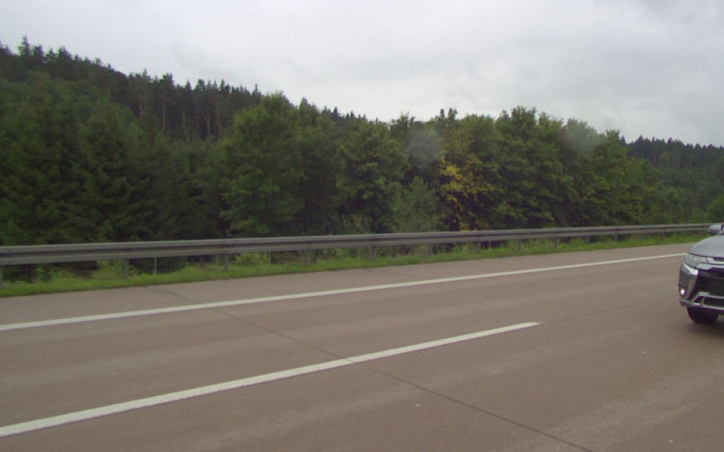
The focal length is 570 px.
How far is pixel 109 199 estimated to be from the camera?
133ft

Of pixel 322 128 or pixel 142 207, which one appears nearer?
pixel 142 207

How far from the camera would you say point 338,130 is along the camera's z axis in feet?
157

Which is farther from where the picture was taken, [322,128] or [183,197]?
[183,197]

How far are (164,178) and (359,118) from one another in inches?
727

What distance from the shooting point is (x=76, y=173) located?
1626 inches

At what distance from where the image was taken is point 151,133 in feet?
176

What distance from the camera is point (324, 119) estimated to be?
47959 millimetres

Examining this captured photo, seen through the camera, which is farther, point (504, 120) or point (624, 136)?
point (624, 136)

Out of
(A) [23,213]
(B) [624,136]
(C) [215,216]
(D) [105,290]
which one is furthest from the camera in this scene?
(B) [624,136]

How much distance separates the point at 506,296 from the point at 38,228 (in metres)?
39.6

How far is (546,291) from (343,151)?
33.5m

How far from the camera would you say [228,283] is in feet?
36.5

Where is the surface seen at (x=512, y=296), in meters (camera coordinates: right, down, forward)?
(2.51, 1.13, 9.34)

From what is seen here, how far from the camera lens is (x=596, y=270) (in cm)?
1288

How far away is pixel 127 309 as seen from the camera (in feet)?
27.8

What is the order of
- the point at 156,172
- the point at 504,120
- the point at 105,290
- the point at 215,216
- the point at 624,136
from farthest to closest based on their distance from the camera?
the point at 624,136 → the point at 504,120 → the point at 215,216 → the point at 156,172 → the point at 105,290

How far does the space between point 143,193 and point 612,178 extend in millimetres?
51286

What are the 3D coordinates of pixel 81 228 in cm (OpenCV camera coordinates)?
(-1881, 11, 4052)

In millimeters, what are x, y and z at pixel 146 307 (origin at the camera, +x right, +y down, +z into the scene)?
(-3084, 1129, 8627)

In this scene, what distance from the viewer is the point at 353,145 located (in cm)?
4424

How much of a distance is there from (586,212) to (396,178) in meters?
27.7

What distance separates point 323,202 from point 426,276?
119 ft
